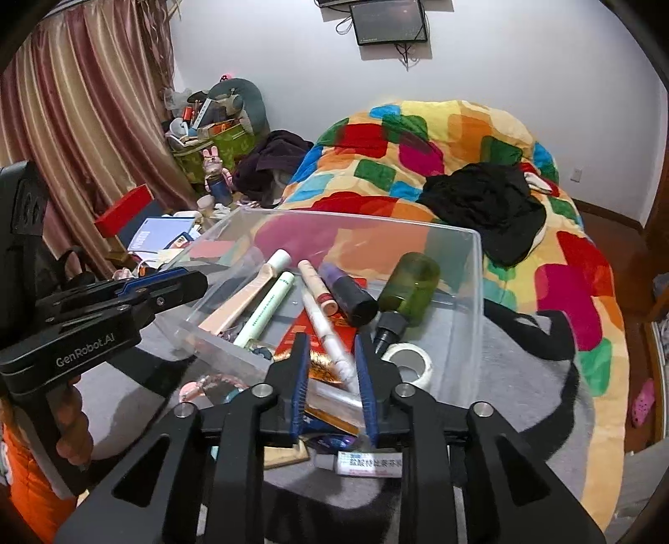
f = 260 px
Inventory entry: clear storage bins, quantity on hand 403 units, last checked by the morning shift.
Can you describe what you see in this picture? A black gripper reaches toward a clear plastic bin holding tubes, a green bottle and other small items, with a bed covered in a colorful patchwork-patterned blanket behind it and a cluttered surface by striped curtains to the left.
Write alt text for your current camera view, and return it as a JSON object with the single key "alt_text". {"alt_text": "Black gripper jaws in front of a clear plastic bin of cosmetic-style tubes and bottles in a bedroom with a multicolored blanket."}
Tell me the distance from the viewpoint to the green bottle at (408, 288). About 196 mm.
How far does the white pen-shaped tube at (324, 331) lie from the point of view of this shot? Roughly 189 mm from the viewpoint.
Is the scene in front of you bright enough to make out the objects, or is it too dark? It is bright enough to make out the objects clearly.
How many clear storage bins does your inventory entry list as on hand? The entry lists 403 units on hand.
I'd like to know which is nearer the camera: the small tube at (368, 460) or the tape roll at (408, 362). It looks like the small tube is nearer.
